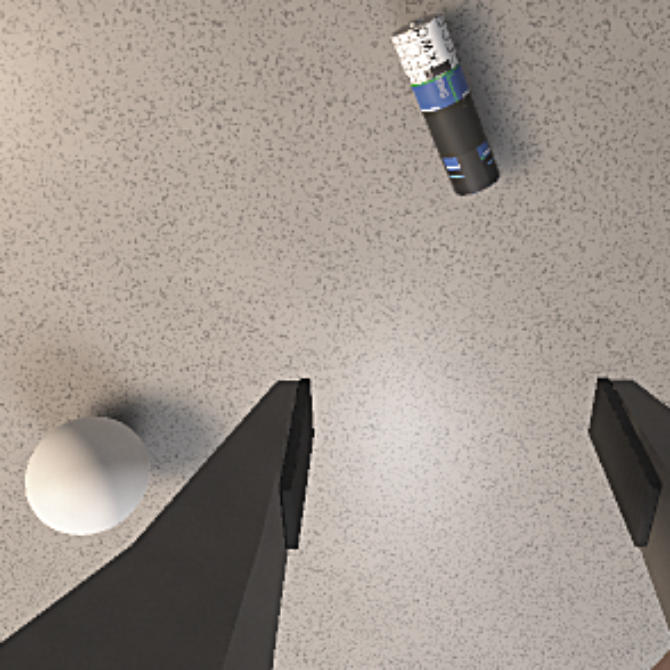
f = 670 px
(1) How far away does the battery @ x=447, y=103 sit from the point where this was shot?
(A) 55.0 cm (B) 25.3 cm
Solution: (B) 25.3 cm
(2) Where along the depth axis is the ball @ x=87, y=475, counting from the camera?
(A) 61.2 cm (B) 218.3 cm (C) 32.4 cm (D) 115.6 cm
Solution: (C) 32.4 cm
(3) How far into the scene is the point at x=479, y=452, counting from the camera?
(A) 54.6 cm (B) 37.4 cm (C) 79.7 cm
Solution: (B) 37.4 cm
(4) The ball @ x=87, y=475 is how far from the battery @ x=447, y=103?
(A) 39.7 cm (B) 23.1 cm
Solution: (B) 23.1 cm
(5) From this vantage point, how far off is the point at x=399, y=475?
(A) 10.3 cm (B) 38.5 cm (C) 19.9 cm
Solution: (B) 38.5 cm
